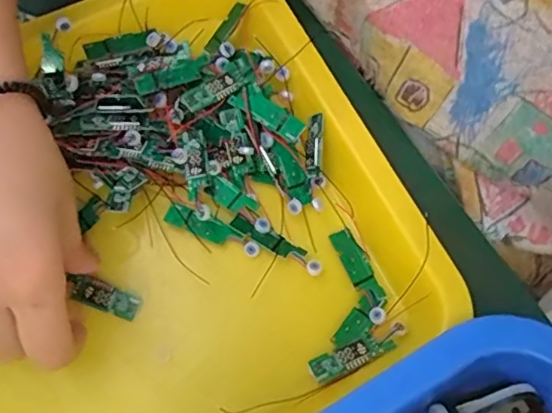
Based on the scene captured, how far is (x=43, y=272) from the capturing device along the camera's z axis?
22.1 centimetres

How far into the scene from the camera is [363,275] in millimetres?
291

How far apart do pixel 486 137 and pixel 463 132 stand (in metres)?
0.01

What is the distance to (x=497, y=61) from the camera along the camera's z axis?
0.26 metres

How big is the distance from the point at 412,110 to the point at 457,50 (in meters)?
0.05

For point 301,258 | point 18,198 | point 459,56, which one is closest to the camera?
point 18,198

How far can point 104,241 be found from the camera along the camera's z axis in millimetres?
299

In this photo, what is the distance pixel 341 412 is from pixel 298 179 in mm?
123

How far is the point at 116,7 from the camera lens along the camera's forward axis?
0.32m

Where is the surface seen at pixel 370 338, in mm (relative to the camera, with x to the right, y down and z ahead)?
(46, 65, 279)

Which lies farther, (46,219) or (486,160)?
(486,160)

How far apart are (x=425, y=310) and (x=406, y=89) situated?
0.12 metres

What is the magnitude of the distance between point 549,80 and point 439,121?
0.219 ft

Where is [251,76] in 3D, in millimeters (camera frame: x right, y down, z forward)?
(-13, -71, 310)

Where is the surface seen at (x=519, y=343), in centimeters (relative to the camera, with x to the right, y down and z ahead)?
(10.7, 6.0, 25.0)

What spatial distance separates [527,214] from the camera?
322 mm

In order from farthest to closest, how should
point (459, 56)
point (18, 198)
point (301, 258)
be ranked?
1. point (301, 258)
2. point (459, 56)
3. point (18, 198)

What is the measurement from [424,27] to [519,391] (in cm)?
17.2

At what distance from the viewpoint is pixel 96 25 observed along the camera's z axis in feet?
1.04

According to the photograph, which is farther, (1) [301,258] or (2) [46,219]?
(1) [301,258]

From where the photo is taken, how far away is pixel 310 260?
296 millimetres

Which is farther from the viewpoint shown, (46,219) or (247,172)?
(247,172)

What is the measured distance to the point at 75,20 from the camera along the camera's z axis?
0.31 m
